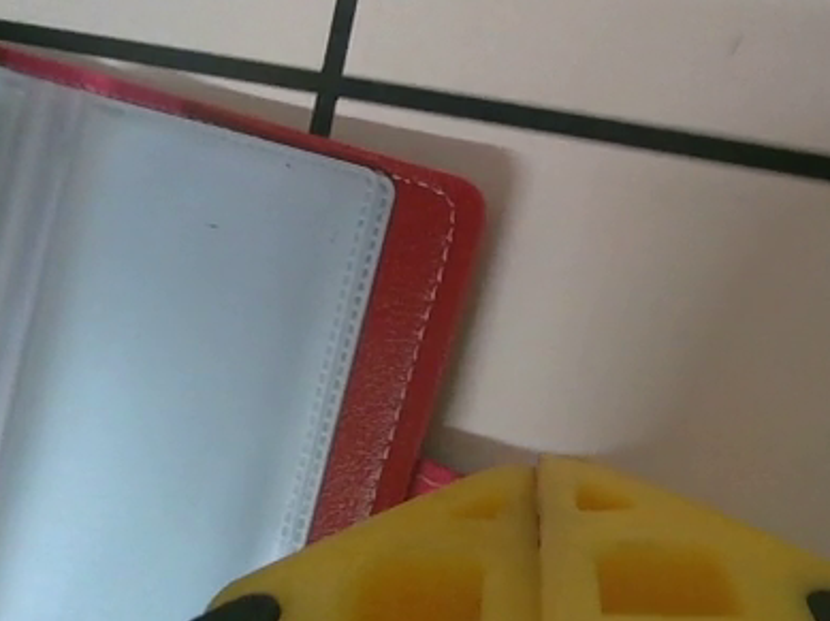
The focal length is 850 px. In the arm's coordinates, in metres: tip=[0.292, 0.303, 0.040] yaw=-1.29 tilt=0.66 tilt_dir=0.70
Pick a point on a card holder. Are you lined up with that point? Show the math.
Card holder: at (156, 357)
Where the gripper would land if it went straight down: (596, 460)
Offset right in the image ≈ -0.070 m
Offset up in the image ≈ 0.014 m
Image right, in the arm's axes = (cos(yaw), sin(yaw)) = (cos(-1.29), sin(-1.29)) = (0.277, -0.961)
Image up, in the arm's axes = (-sin(yaw), cos(yaw)) = (0.961, 0.277)
Move = offset right · image right + offset up · image up = -0.070 · (0.277, -0.961) + 0.014 · (0.961, 0.277) = (-0.006, 0.071) m
New position = tip + move = (0.292, 0.303) + (-0.006, 0.071) = (0.286, 0.374) m
Length of the move = √((-0.006)² + 0.071²) = 0.071 m
Lined up (within 0.02 m)? 0.071 ≥ 0.02, so no
